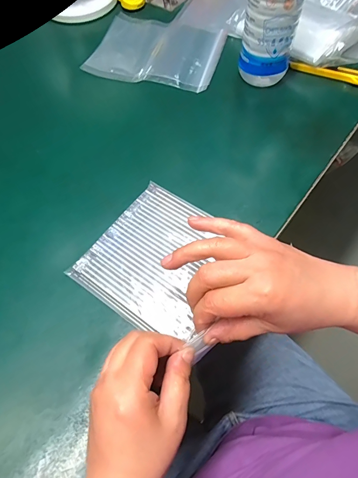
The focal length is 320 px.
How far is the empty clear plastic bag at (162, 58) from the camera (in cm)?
52.2
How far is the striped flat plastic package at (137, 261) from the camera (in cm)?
32.2
